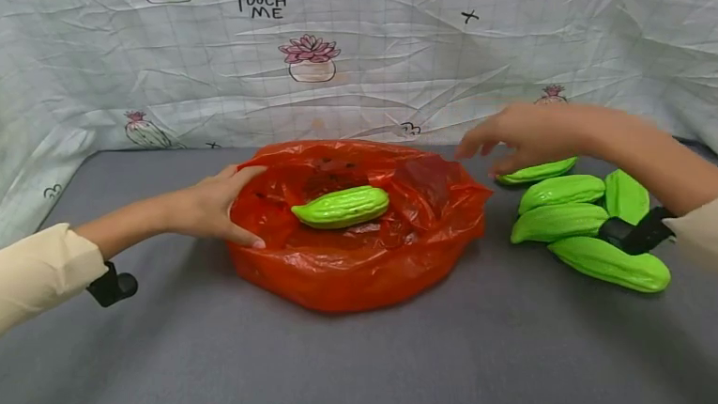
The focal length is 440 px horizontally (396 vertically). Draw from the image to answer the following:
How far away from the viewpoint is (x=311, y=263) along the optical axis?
47.8 cm

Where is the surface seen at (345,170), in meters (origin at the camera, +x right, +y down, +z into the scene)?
(-0.019, -0.050, 0.636)

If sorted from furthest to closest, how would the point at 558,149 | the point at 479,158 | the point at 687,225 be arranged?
the point at 479,158 → the point at 558,149 → the point at 687,225

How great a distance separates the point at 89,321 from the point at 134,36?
395mm

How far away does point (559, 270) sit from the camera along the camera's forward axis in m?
0.566

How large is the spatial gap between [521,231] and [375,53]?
1.061 feet

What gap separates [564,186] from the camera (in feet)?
1.954

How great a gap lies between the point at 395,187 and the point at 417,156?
0.054m

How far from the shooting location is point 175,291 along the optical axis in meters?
0.555

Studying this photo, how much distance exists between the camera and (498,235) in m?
0.594

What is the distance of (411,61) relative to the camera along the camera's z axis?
605 millimetres

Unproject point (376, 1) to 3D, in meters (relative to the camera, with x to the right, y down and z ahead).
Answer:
(0.023, -0.278, 0.527)

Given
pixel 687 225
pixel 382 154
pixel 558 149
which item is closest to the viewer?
pixel 687 225

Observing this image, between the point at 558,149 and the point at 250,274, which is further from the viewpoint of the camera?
the point at 250,274

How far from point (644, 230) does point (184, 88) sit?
0.587 m

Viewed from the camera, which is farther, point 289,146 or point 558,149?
point 289,146

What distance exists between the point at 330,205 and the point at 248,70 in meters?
0.245

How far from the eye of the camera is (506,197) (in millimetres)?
629

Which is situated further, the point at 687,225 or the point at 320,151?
the point at 320,151

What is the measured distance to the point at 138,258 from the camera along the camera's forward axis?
587mm

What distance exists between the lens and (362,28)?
0.560 m

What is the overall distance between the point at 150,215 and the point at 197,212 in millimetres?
45

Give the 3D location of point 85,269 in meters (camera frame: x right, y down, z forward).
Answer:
(-0.219, 0.059, 0.356)
